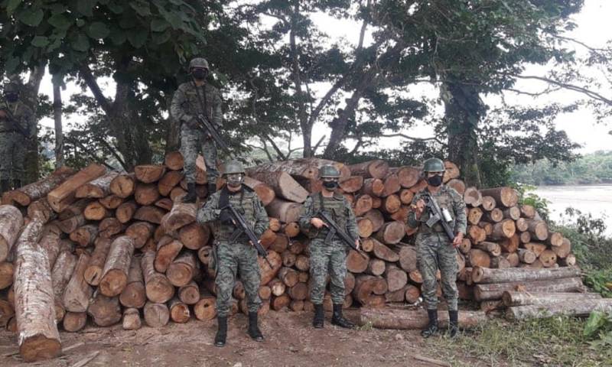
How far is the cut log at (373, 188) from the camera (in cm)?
607.0
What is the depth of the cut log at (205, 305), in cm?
525.8
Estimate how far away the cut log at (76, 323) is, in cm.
483.2
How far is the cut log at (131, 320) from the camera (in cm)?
492.6
